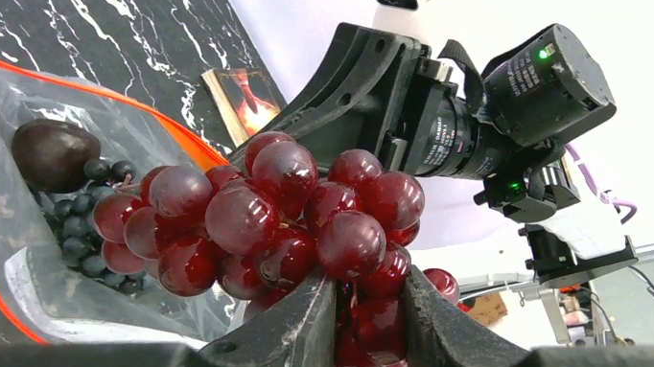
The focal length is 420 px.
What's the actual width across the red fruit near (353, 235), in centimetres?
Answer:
2.0
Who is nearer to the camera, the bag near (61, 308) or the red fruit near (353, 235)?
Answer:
red fruit
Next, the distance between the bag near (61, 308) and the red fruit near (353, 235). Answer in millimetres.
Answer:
349
